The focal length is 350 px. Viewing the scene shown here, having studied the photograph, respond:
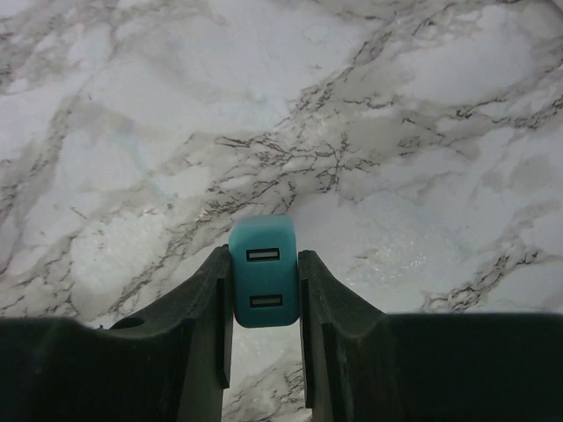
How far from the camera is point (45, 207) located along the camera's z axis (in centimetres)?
20.9

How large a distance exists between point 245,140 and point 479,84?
0.476 feet

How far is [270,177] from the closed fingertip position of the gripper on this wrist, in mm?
73

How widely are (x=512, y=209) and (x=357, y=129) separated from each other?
11.0 centimetres

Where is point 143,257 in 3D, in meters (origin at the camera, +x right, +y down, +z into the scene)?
(-0.087, 0.027, 0.213)

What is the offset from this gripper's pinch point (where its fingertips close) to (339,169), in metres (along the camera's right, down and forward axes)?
(0.040, -0.046, 0.061)

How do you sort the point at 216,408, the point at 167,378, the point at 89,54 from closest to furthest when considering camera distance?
the point at 167,378 < the point at 216,408 < the point at 89,54

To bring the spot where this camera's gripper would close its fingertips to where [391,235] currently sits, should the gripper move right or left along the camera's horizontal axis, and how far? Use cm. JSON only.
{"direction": "right", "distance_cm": 7.3}

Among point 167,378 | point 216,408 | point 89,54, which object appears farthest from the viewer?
point 89,54

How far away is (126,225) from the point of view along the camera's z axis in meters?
0.211

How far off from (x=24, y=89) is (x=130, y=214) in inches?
3.78

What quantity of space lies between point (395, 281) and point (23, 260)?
0.233 m

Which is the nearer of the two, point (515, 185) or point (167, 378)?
point (167, 378)

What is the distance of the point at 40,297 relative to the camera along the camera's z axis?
0.704ft

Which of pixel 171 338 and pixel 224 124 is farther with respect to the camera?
pixel 224 124

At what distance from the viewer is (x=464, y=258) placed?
216 millimetres

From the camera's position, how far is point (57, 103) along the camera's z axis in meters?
0.204

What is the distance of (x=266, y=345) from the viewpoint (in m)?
0.220

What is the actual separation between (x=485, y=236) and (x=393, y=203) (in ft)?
0.204

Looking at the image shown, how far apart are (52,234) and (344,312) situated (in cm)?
20.4

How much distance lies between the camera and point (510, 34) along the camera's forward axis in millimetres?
204

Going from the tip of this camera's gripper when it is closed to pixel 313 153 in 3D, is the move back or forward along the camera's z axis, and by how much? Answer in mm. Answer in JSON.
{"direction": "forward", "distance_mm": 60}

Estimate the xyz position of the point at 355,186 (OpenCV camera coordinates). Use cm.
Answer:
(4.4, -1.6, 21.1)

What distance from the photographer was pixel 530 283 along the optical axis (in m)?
0.218

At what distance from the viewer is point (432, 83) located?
0.206m

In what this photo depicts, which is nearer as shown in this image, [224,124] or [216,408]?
[216,408]

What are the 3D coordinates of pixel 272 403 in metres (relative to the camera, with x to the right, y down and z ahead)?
(-0.008, 0.124, 0.224)
